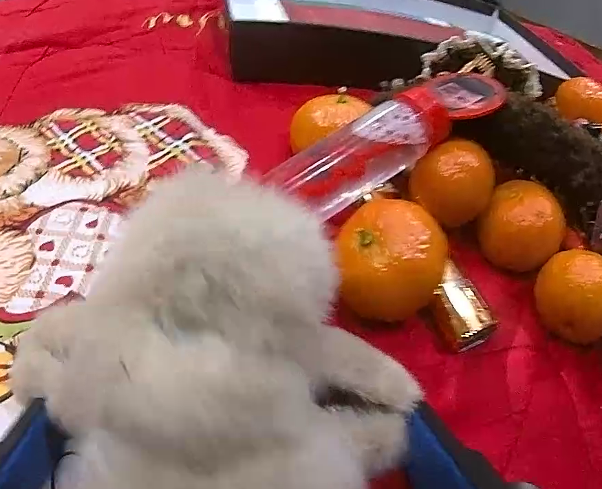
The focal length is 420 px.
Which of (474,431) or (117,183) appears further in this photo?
(117,183)

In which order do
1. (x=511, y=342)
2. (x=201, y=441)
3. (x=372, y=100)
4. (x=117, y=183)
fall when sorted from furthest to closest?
1. (x=372, y=100)
2. (x=117, y=183)
3. (x=511, y=342)
4. (x=201, y=441)

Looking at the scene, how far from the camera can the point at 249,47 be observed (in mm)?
220

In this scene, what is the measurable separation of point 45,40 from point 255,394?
335mm

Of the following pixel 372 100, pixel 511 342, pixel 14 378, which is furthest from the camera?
pixel 372 100

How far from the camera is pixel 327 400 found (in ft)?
0.29

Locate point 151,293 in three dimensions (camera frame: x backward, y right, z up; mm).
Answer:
(-72, -27, -9)

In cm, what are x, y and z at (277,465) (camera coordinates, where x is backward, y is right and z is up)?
(-7.0, -0.3, -4.0)

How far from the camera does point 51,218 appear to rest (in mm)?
143

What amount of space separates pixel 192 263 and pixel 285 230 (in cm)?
1.9

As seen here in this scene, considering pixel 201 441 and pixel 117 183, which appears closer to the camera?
pixel 201 441

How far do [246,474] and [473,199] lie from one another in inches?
5.09

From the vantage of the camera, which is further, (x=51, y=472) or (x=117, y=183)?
(x=117, y=183)

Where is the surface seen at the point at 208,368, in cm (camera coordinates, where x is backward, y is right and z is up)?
(-6.9, -1.6, -2.2)

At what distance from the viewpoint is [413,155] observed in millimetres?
150

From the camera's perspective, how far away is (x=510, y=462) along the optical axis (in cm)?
10.6

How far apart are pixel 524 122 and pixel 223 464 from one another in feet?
0.53

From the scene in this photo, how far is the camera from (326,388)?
0.285 ft

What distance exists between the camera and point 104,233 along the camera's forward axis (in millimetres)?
141

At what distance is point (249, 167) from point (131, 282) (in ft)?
0.37

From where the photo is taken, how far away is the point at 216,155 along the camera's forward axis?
0.591ft

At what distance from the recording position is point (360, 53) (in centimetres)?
23.1

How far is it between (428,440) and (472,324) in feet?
0.18
